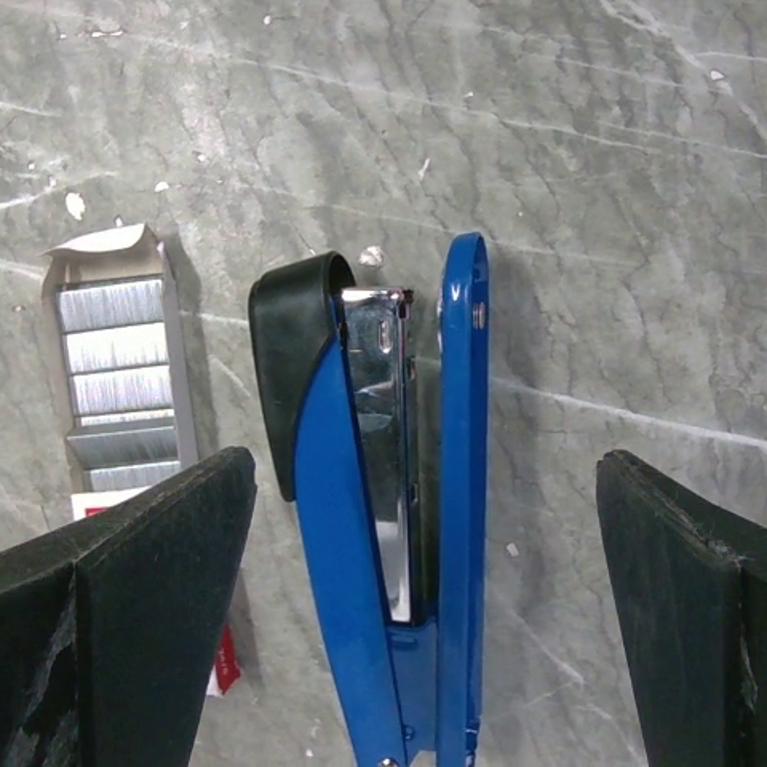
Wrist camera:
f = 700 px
How far do the fingertips need to slide left or right to match up with the blue stapler? A rough figure will do. Tell me briefly. Answer: Roughly 1 centimeter to the left for the blue stapler.
I want to know how far the blue stapler is from the camera. A rough figure will do. Answer in a sentence. Answer: The camera is 19 centimeters from the blue stapler.
